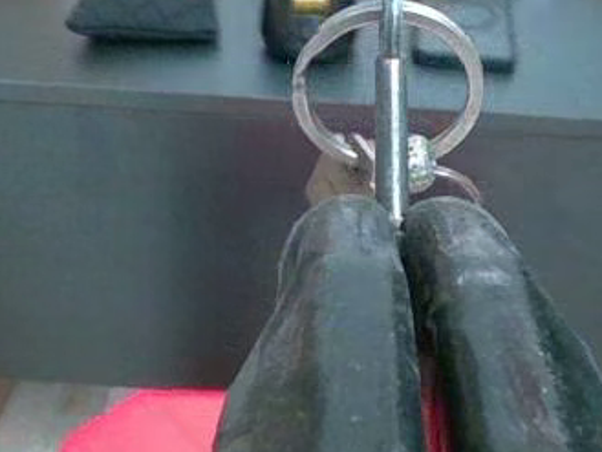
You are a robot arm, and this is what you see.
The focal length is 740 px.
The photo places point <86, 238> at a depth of 58.7 cm.
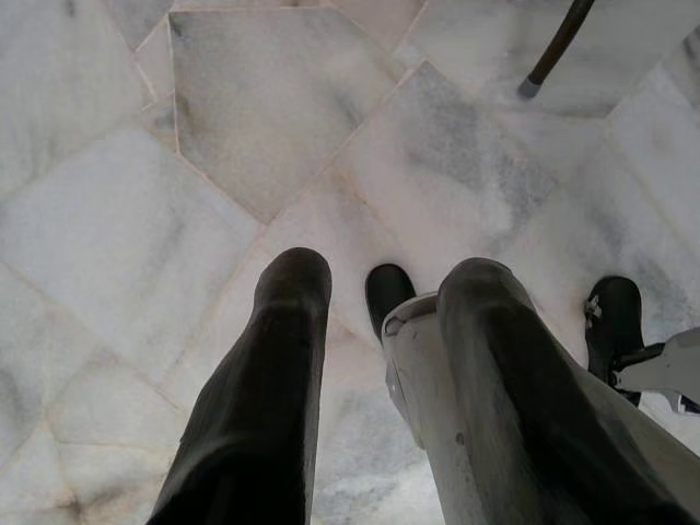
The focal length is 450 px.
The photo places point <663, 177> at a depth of 62.4 cm.
